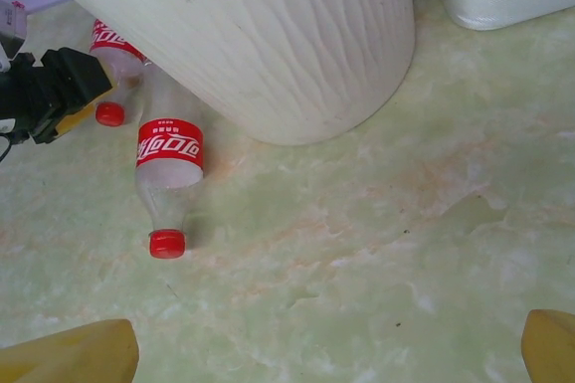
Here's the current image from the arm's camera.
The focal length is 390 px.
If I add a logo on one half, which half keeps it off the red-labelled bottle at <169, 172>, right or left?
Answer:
right
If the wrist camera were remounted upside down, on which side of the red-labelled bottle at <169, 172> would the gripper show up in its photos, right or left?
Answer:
left
